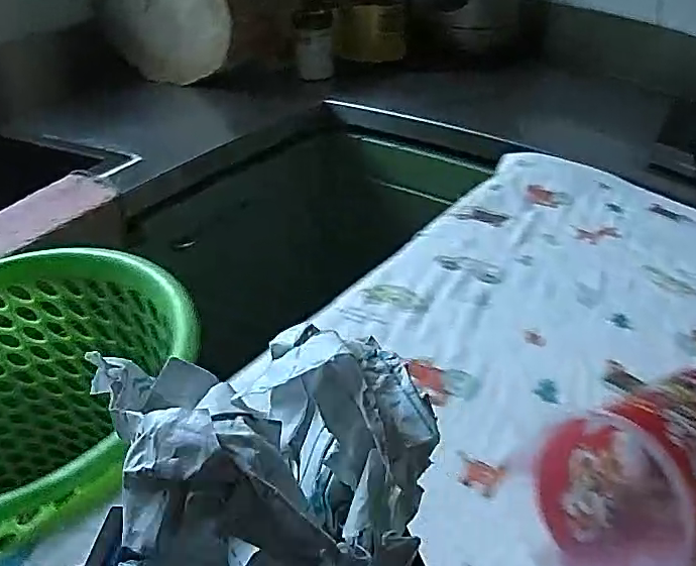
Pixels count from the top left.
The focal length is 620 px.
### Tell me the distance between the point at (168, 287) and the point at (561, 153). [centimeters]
51.5cm

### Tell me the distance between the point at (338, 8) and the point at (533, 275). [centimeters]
67.0cm

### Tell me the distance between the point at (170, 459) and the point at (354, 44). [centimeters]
97.6cm

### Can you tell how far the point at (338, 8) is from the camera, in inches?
37.0in

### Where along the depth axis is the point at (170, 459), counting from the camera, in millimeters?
86mm

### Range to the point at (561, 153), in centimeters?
71.7cm

